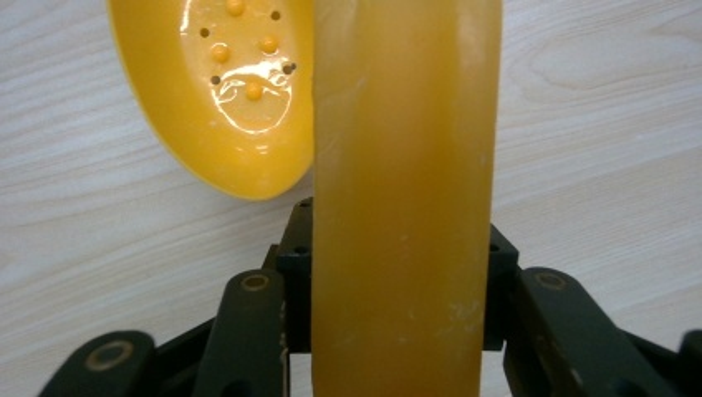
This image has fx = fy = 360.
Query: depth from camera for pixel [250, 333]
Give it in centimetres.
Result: 5.9 centimetres
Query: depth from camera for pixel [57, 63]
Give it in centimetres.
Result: 17.2 centimetres
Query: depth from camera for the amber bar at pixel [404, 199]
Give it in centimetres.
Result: 6.2 centimetres
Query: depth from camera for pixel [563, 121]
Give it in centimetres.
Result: 19.9 centimetres
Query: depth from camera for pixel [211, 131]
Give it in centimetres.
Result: 14.5 centimetres
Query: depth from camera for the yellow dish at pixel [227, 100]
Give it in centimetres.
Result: 15.1 centimetres
